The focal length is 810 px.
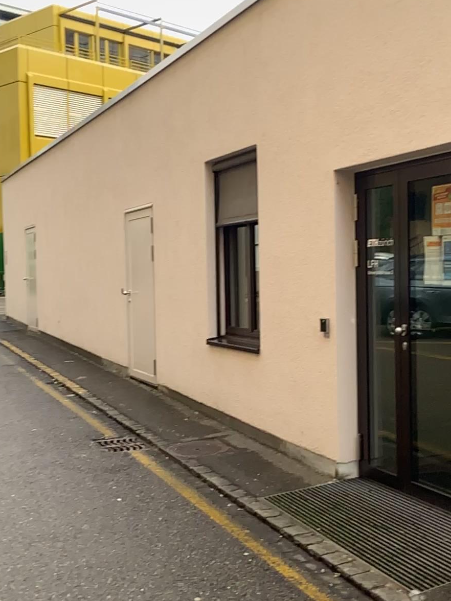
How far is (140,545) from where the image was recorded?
4.56 metres

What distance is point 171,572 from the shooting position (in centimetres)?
417

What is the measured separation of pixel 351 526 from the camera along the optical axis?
473cm

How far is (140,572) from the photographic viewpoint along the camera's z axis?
4165 millimetres

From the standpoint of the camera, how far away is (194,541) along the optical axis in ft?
15.1
